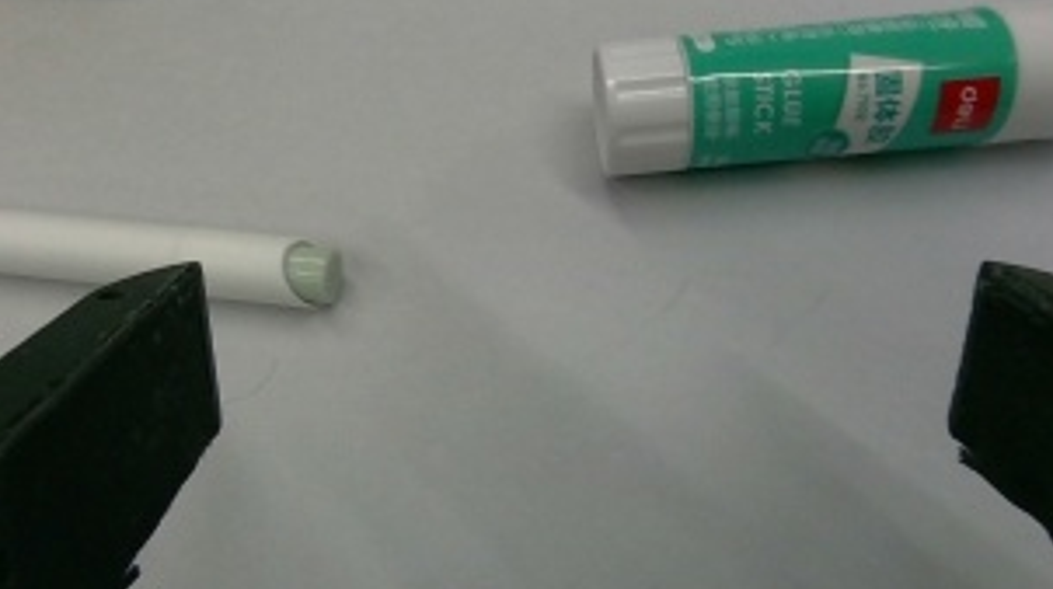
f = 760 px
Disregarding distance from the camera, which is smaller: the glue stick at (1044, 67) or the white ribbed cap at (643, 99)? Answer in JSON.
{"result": "white ribbed cap"}

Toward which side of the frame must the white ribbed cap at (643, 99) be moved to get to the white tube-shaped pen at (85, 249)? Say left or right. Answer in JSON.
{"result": "left"}

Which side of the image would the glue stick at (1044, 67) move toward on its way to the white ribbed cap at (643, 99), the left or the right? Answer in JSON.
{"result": "left"}

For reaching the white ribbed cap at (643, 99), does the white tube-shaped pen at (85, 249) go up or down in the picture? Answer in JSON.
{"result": "up"}

